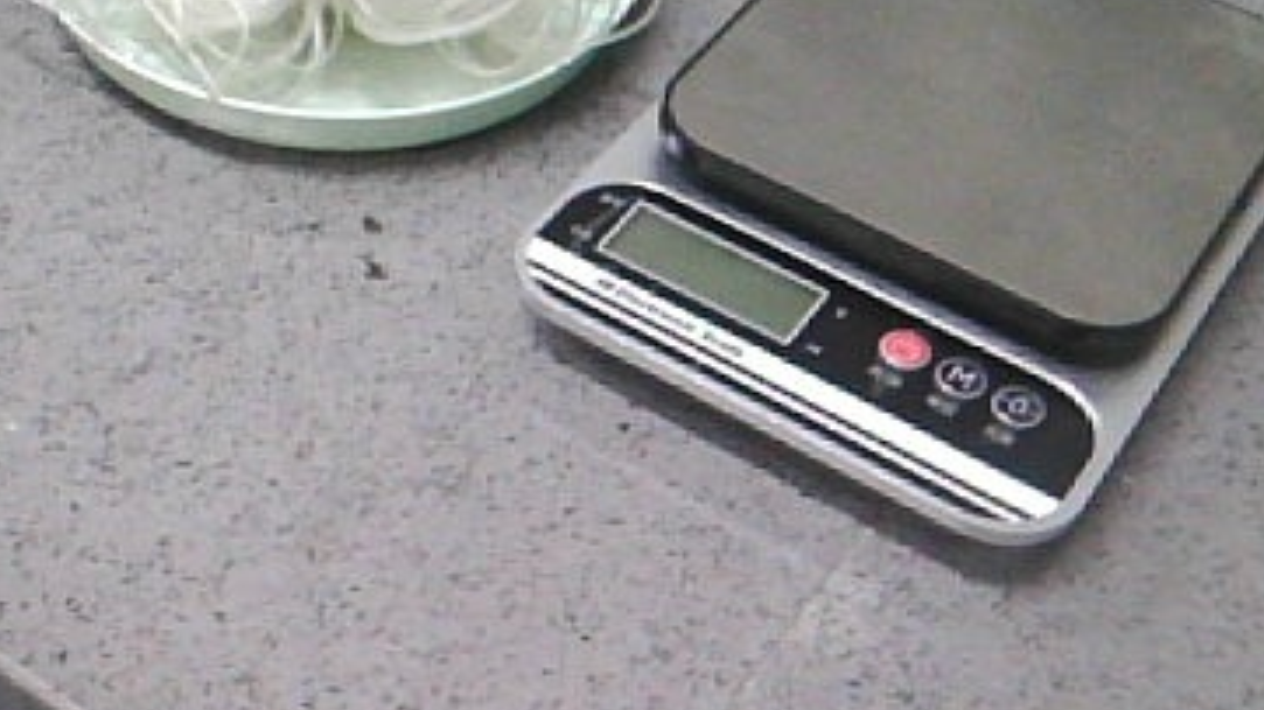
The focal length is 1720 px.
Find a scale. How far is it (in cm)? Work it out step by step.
Position in the image: (933, 215)
Edge pixels: (694, 60), (1198, 321)
Span in pixels = sqrt((1198 - 694)^2 + (321 - 60)^2) = 568 px
Real span: about 14.0 cm
Depth = focal length * real span / span in pixels = 1720 * 14.0 / 568 = 42.4 cm
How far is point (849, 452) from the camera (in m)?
0.392
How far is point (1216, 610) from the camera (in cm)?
39.6
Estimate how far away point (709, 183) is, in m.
0.437
